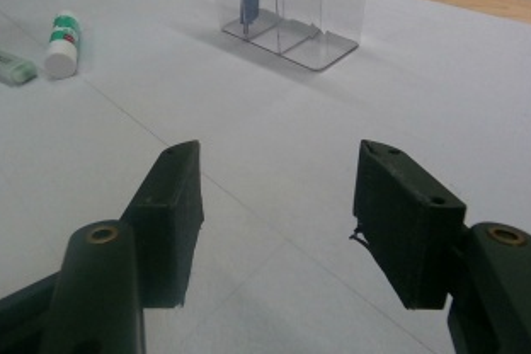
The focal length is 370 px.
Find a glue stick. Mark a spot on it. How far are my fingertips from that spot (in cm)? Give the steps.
Where the fingertips would meet: at (275, 170), depth ≈ 11.2 cm
Glue stick: at (62, 51), depth ≈ 31.9 cm
Forward = object depth - fingertip depth = 31.9 - 11.2 = 20.7 cm
Right of the fingertips ≈ -16.8 cm
Down from the fingertips ≈ -9.1 cm
Total distance = √(forward² + right² + down²) = √(20.7² + (-16.8)² + (-9.1)²) = 28.2 cm
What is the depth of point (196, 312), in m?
0.17
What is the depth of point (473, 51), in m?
0.29
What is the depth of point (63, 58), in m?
0.32
